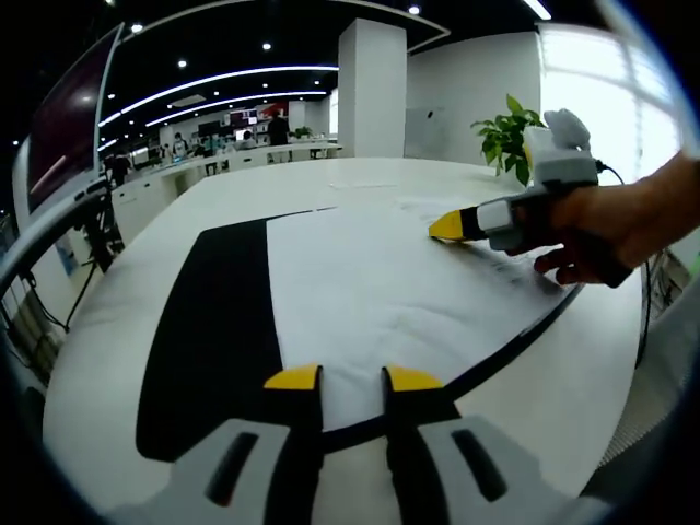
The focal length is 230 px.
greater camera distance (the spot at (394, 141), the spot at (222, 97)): The spot at (222, 97).
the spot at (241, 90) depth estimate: 433 centimeters.
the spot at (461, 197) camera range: 46 centimeters.
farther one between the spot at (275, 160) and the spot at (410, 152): The spot at (275, 160).
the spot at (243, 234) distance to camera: 28 centimeters.
